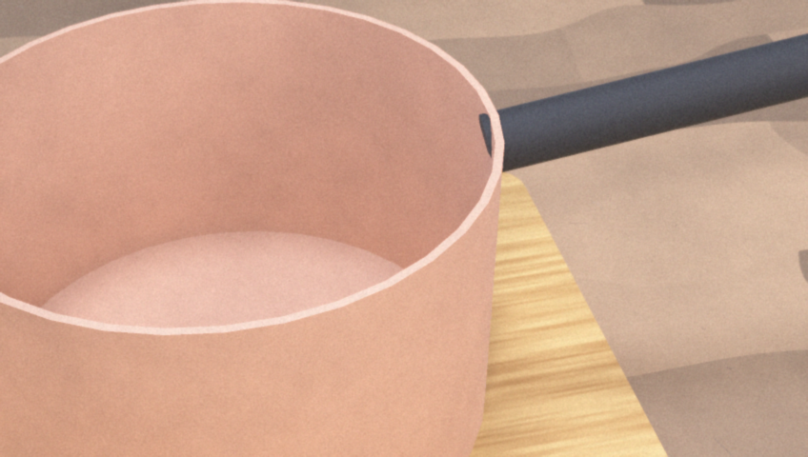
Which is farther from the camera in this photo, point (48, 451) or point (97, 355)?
point (48, 451)

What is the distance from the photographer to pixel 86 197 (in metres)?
0.60

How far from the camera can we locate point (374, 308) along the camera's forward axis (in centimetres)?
43.7

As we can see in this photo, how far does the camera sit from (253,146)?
61.4 cm

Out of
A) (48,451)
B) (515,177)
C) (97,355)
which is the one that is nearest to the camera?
(97,355)

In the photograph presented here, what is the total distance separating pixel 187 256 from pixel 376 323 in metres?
0.20

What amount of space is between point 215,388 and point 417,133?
0.17 meters

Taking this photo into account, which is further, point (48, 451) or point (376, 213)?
point (376, 213)

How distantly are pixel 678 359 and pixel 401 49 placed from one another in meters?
0.16

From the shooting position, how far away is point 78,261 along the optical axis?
2.002ft

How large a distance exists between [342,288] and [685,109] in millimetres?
173

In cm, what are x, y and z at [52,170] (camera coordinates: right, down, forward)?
(-13.9, -2.3, 58.0)

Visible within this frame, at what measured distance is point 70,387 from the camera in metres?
0.44

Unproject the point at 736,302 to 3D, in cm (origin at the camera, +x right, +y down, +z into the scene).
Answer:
(13.8, 3.1, 60.7)

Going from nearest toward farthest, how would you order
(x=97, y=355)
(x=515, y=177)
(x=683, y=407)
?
(x=97, y=355)
(x=683, y=407)
(x=515, y=177)

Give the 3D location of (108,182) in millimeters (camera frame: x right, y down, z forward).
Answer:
(-122, -19, 602)

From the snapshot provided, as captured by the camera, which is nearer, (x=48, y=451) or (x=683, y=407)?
(x=48, y=451)

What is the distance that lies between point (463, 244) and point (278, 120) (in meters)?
0.17

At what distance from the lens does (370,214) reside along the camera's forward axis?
24.24 inches

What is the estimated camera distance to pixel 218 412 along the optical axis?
1.441 feet

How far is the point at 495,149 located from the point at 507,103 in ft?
0.79

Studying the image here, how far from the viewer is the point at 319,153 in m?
0.61

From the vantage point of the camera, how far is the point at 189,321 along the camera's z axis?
23.31 inches
